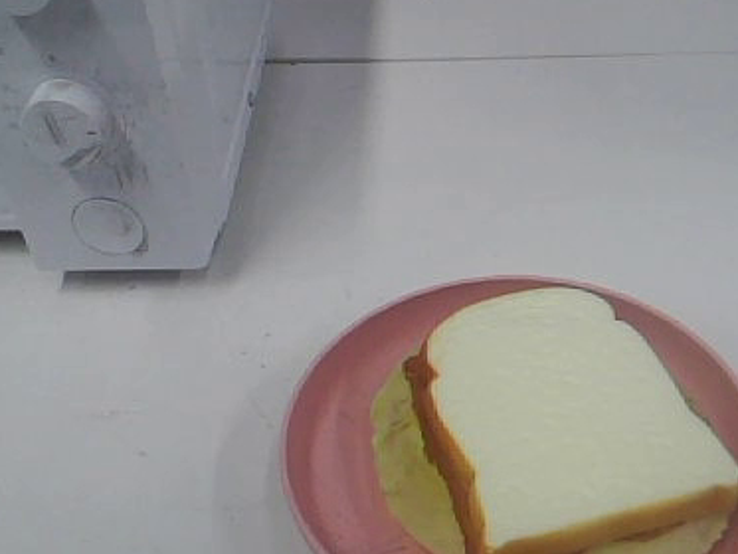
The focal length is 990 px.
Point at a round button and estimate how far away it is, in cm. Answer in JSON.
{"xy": [105, 224], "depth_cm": 50.5}
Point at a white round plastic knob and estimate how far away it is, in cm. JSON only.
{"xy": [66, 117], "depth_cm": 44.1}
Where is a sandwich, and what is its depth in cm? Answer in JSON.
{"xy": [576, 483], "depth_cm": 38.5}
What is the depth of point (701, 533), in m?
0.40
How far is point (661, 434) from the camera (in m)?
0.40
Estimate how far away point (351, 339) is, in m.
0.47
